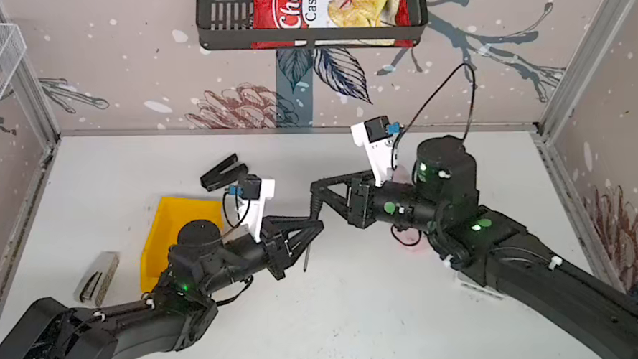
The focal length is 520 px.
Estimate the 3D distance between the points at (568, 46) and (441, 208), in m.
0.701
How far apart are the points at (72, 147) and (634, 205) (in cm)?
119.0
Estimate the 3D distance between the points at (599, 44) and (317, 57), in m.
0.574
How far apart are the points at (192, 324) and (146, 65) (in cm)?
66.5
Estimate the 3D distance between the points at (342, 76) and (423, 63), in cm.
18.0
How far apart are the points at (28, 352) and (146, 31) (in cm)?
75.7
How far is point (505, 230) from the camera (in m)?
0.604
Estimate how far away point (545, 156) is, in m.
1.219
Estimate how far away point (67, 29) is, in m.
1.077
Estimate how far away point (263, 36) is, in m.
0.908
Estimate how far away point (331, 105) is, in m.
1.224
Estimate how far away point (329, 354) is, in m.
0.893
